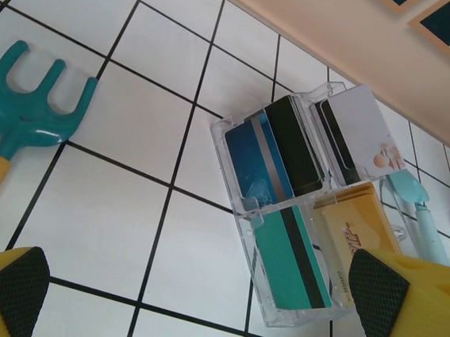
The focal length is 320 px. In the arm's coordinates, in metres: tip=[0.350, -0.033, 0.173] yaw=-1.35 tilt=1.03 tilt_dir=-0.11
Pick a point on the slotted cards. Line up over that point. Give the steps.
Slotted cards: at (284, 147)
Going straight down, the gripper lands at: (86, 290)
Gap right in the image ≈ 0.148 m
Gap up in the image ≈ 0.124 m
Image right, in the arm's axes = (cos(yaw), sin(yaw)) = (cos(-1.35), sin(-1.35)) = (0.219, -0.976)
Image up, in the arm's axes = (-sin(yaw), cos(yaw)) = (0.976, 0.219)
Move = gap right × image right + gap up × image up = 0.148 × (0.219, -0.976) + 0.124 × (0.976, 0.219) = (0.153, -0.117) m
New position = tip + move = (0.350, -0.033) + (0.153, -0.117) = (0.503, -0.150) m
Distance to move = √(0.153² + (-0.117)²) = 0.193 m
Lined up to begin with (within 0.02 m)? 0.193 ≥ 0.02, so no
